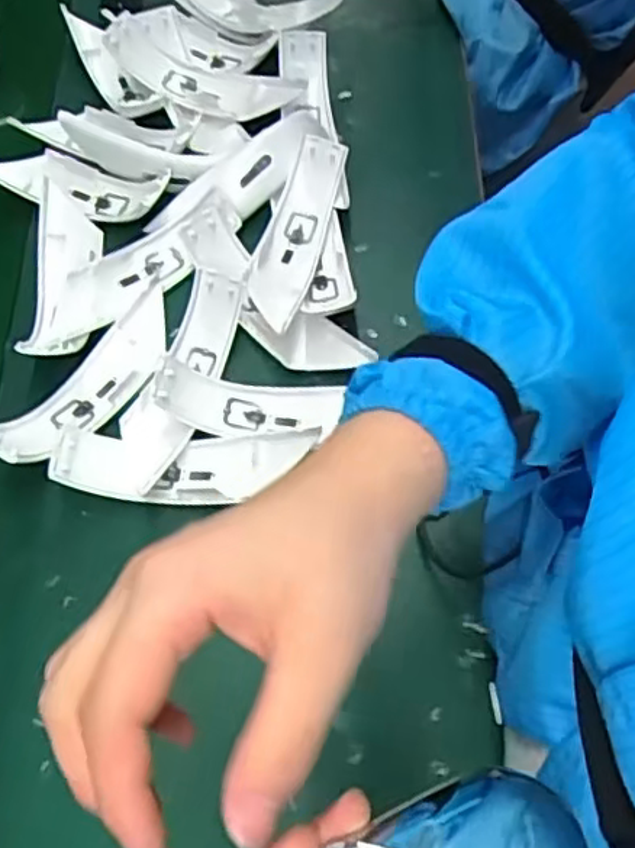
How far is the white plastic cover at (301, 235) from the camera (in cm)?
65.4
